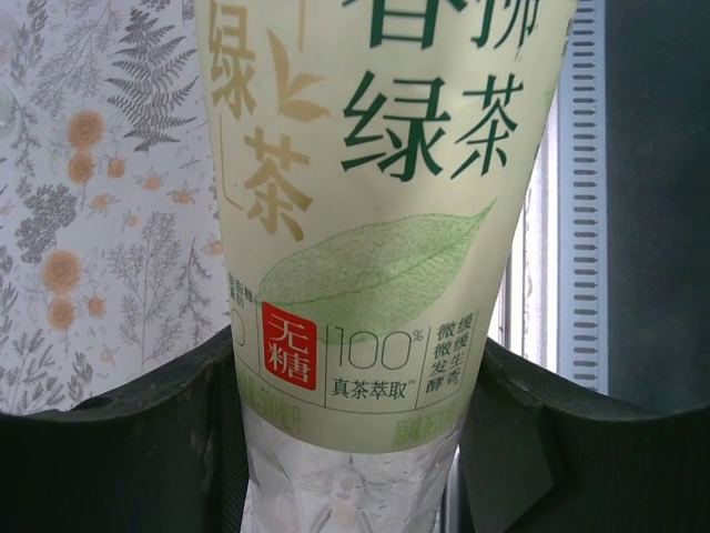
| true distance the point at (436,198) to the point at (89,302) | 17.8 inches. |
| true distance the point at (571,253) to the point at (528,153) | 13.7 inches. |
| true distance the point at (202,496) to the point at (572,86) | 17.2 inches. |
| nearest pick (the point at (202,496), the point at (572,86)) | The point at (202,496). |
| farther from camera (the point at (89,302) vs the point at (528,153)) | The point at (89,302). |
| z offset the point at (571,253) from the point at (436,198) | 12.3 inches. |
